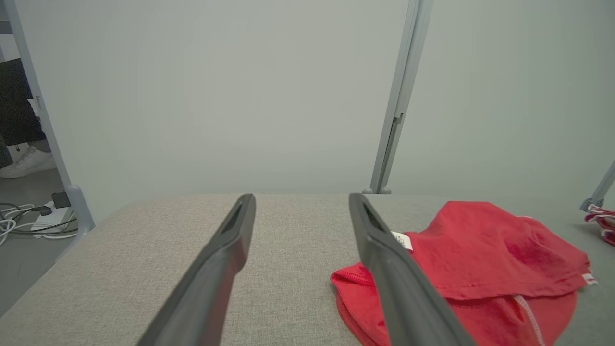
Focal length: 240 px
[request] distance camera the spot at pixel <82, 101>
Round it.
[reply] 61 centimeters
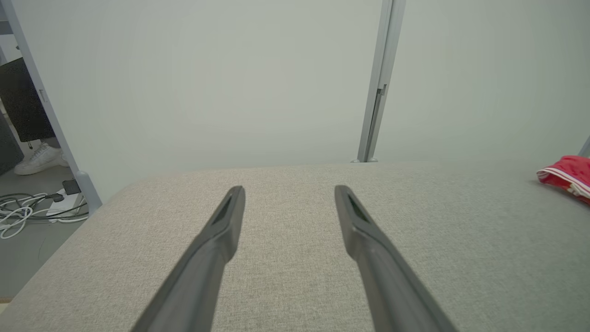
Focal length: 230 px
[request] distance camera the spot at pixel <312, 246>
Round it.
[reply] 28 centimeters
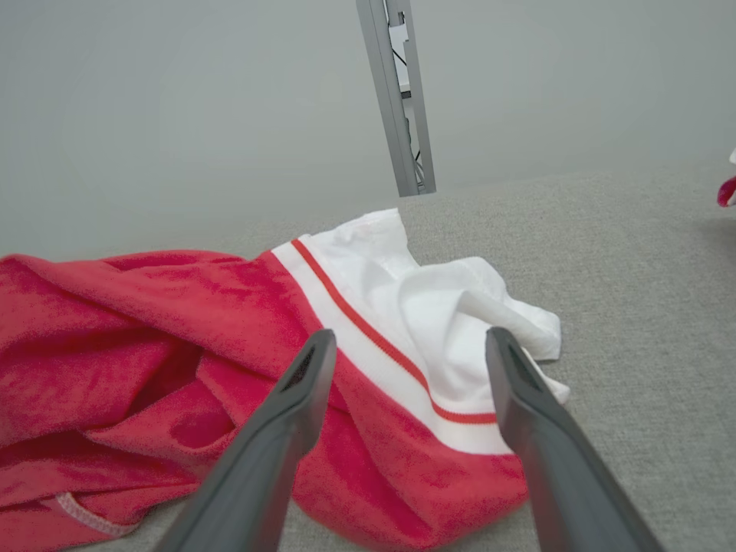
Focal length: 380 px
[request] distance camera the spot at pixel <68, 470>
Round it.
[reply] 14 centimeters
